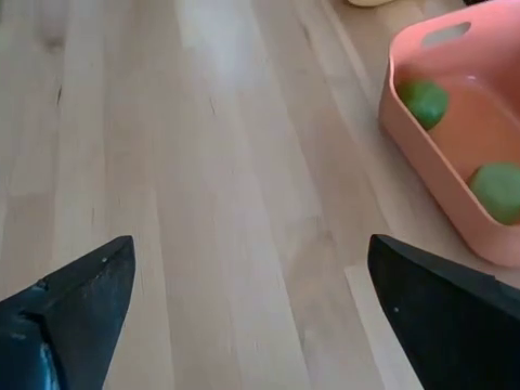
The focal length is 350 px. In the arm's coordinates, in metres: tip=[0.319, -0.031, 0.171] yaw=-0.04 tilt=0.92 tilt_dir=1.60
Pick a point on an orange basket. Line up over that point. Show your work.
Orange basket: at (495, 65)
Spot straight below the gripper: (252, 342)
Gap right in the image ≈ 0.237 m
Gap up in the image ≈ 0.232 m
Image right, in the arm's axes = (cos(yaw), sin(yaw)) = (cos(-0.04), sin(-0.04)) = (0.999, -0.040)
Image up, in the arm's axes = (-sin(yaw), cos(yaw)) = (0.040, 0.999)
Move = gap right × image right + gap up × image up = 0.237 × (0.999, -0.040) + 0.232 × (0.040, 0.999) = (0.246, 0.222) m
Target = tip + move = (0.319, -0.031) + (0.246, 0.222) = (0.565, 0.191) m
Distance to move = √(0.246² + 0.222²) = 0.331 m
Already lined up (within 0.02 m)? 0.331 ≥ 0.02, so no
